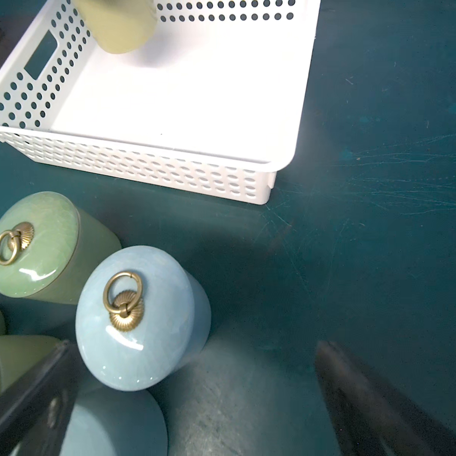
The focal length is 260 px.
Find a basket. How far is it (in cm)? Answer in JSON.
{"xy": [143, 165], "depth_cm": 25.6}
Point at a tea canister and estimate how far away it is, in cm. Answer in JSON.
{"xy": [120, 27], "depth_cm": 27.0}
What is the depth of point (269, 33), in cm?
34.4
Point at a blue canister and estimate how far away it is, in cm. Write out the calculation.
Location: (140, 327)
Edges: (100, 263), (174, 371)
Size in the image = √((174 - 100)² + (371 - 263)²) = 131 px
Real size ≈ 8.3 cm
Distance from the camera = focal length · real size / size in the image = 260 · 8.3 / 131 = 16.5 cm
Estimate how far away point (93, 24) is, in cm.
27.0
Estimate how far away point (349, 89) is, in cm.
29.7
